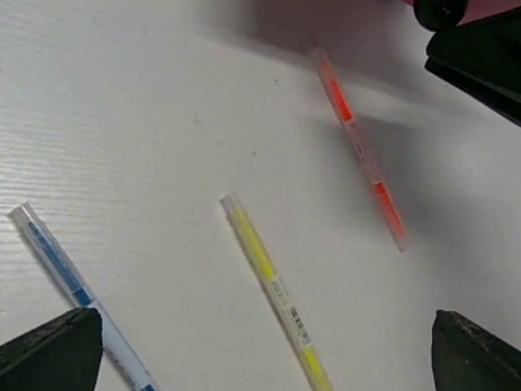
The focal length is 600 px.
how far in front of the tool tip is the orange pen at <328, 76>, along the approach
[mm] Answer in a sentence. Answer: Moving straight along its axis, the tool tip reaches the level of the orange pen at <328, 76> after 266 mm.
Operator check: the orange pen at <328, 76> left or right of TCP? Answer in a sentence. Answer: Relative to my fingers, the orange pen at <328, 76> is on my right.
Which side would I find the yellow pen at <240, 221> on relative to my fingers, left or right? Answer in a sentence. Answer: Aligning the TCP with the yellow pen at <240, 221> requires a shift to the left.
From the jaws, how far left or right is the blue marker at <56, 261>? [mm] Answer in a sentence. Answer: Centering the tool tip on the blue marker at <56, 261> calls for a sideways translation of 99 mm to the left.
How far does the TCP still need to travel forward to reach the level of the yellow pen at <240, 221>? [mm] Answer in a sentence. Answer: In the pointing direction, the distance still to close between the jaws and the yellow pen at <240, 221> is 147 mm.
